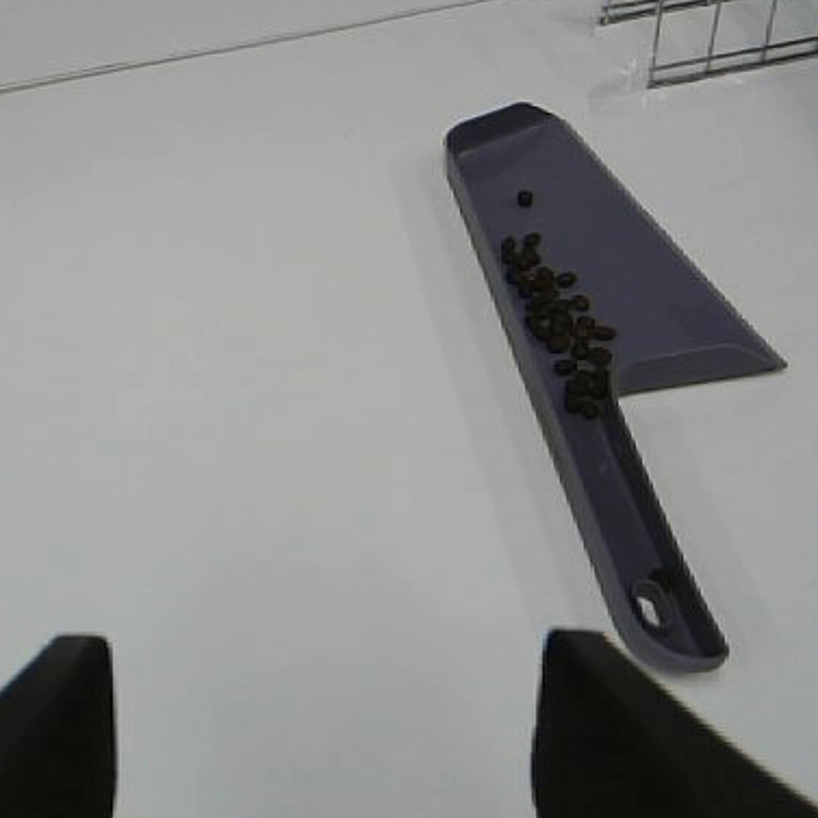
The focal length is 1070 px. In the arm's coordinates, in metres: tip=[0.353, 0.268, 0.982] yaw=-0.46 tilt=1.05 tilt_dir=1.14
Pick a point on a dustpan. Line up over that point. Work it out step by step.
Dustpan: pixel (630, 313)
Spot straight below the gripper: below the picture
Gap right in the picture ≈ 0.142 m
Gap up in the picture ≈ 0.318 m
Picture right, in the arm's axes = (cos(yaw), sin(yaw)) = (cos(-0.46), sin(-0.46)) = (0.896, -0.444)
Picture up, in the arm's axes = (-sin(yaw), cos(yaw)) = (0.444, 0.896)
Move = gap right · picture right + gap up · picture up = 0.142 · (0.896, -0.444) + 0.318 · (0.444, 0.896) = (0.268, 0.222) m
Goal = tip + move = (0.353, 0.268) + (0.268, 0.222) = (0.621, 0.490) m
Length of the move = √(0.268² + 0.222²) = 0.348 m
Lined up to begin with (within 0.02 m)? 0.348 ≥ 0.02, so no
